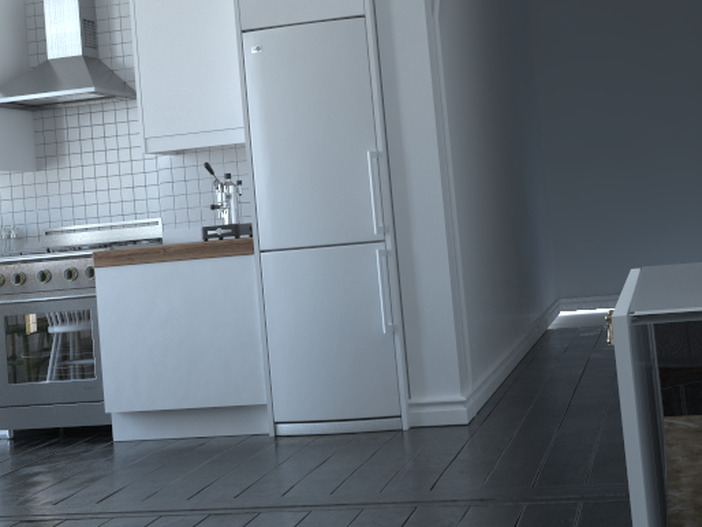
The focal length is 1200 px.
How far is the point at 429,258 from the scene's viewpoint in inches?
208

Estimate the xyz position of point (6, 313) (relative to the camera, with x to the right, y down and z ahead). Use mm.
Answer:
(-1670, 234, 5937)

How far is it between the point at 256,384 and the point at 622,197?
5151 millimetres

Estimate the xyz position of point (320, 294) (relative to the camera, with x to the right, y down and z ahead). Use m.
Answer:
(-0.13, 0.13, 5.31)

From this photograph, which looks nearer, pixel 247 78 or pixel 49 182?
pixel 247 78

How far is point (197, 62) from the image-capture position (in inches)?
227

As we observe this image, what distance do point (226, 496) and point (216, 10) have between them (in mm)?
2460

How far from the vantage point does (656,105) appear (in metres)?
9.62

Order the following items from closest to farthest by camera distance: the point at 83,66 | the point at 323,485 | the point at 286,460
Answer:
the point at 323,485
the point at 286,460
the point at 83,66

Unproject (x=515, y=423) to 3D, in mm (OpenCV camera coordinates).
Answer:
(697, 672, 5164)

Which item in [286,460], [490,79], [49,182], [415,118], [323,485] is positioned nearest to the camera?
[323,485]

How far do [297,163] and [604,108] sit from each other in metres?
5.06

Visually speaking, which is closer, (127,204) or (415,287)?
(415,287)

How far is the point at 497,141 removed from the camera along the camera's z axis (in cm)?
719

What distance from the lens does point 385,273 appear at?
5256 millimetres

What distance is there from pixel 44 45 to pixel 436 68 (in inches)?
94.0

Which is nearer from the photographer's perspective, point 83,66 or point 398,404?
point 398,404

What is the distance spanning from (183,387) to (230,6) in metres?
1.80

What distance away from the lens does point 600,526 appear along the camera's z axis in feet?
11.4

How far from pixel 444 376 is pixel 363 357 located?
359 mm

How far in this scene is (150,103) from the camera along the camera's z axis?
5.83m

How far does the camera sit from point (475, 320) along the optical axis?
583cm

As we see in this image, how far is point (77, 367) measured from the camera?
19.2 feet
